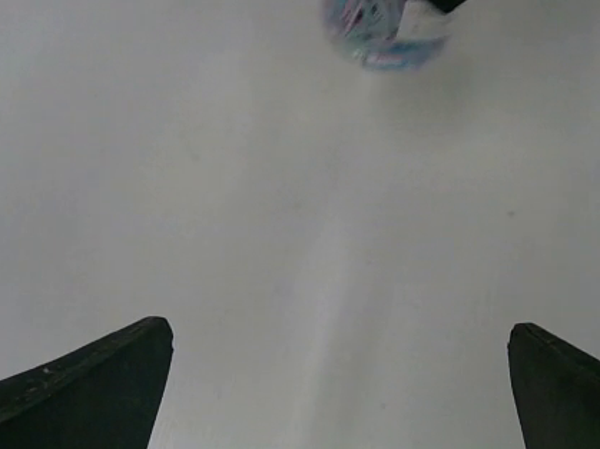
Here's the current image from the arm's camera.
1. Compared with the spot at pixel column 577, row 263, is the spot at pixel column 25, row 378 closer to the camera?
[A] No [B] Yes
[B] Yes
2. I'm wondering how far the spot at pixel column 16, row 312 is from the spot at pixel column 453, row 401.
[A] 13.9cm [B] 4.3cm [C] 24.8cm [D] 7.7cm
[C] 24.8cm
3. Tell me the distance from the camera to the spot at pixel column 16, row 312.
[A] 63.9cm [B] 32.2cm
[B] 32.2cm
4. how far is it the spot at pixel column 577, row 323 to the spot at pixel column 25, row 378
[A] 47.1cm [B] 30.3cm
[B] 30.3cm
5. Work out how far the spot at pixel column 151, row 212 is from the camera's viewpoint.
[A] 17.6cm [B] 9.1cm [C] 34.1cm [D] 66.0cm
[C] 34.1cm
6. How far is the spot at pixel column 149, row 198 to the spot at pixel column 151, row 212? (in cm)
0.9cm
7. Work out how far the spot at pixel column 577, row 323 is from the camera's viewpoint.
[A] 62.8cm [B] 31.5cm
[B] 31.5cm
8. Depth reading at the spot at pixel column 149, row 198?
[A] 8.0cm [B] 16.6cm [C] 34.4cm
[C] 34.4cm
